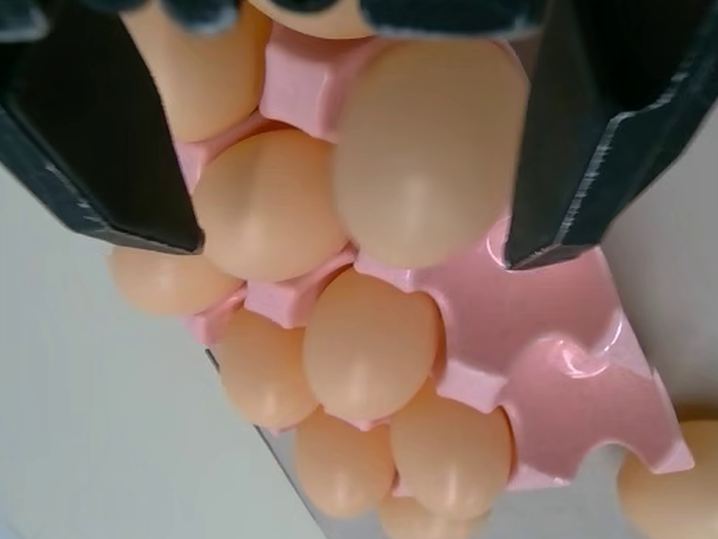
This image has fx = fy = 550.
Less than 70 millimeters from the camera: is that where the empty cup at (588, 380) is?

No

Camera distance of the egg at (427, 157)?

Its depth is about 110 millimeters.

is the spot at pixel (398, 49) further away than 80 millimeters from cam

Yes

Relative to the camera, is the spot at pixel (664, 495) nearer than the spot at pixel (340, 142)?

No

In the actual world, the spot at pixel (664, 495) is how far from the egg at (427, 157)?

Best guess: 125 millimeters.

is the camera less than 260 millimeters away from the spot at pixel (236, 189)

Yes

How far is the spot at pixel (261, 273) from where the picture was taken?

150 millimeters from the camera.

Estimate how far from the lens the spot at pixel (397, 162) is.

Maybe 112 millimeters.

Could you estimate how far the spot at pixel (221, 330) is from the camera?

It's roughly 199 millimeters from the lens.

